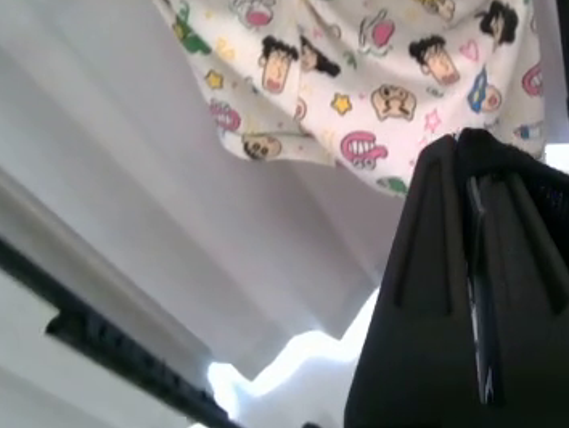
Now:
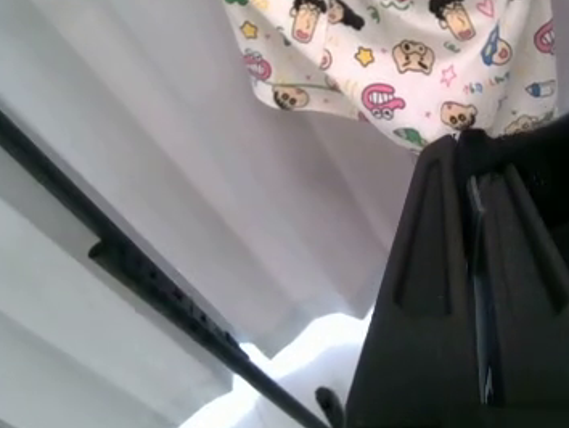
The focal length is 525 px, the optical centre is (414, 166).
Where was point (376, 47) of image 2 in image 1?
[354, 93]
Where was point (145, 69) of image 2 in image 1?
[115, 109]
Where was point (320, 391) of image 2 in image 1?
out of view
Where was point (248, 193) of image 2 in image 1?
[229, 229]
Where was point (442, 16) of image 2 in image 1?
[424, 61]
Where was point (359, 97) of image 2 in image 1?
[338, 147]
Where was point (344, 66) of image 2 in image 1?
[320, 116]
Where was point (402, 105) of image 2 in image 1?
[385, 154]
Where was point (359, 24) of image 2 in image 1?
[334, 71]
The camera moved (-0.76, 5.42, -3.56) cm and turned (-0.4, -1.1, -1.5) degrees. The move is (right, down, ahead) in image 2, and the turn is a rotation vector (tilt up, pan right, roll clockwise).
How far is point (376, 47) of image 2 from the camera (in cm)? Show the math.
Same point in image 1: (354, 93)
Lens distortion: small
Without the rotation = (354, 93) rotated by (0.4, 1.1, 1.5) degrees = (366, 88)
Disparity in y = 88 - 47 = 41 px
Pixels from centre = 88 - 166 = -78 px
Depth = (focal length * move down - pixels from centre * move ahead) / disparity = (525 * 5.42 - (-78) * (-3.56)) / 41 = (2845.5 - 277.68) / 41 = 2567.82 / 41 = 62.6 cm
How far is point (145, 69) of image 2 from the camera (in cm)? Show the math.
Same point in image 1: (115, 109)
Lens distortion: small
Without the rotation = (115, 109) rotated by (0.4, 1.1, 1.5) degrees = (130, 98)
Disparity in y = 98 - 69 = 29 px
Pixels from centre = 98 - 166 = -68 px
Depth = (focal length * move down - pixels from centre * move ahead) / disparity = (525 * 5.42 - (-68) * (-3.56)) / 29 = (2845.5 - 242.08) / 29 = 2603.42 / 29 = 89.8 cm
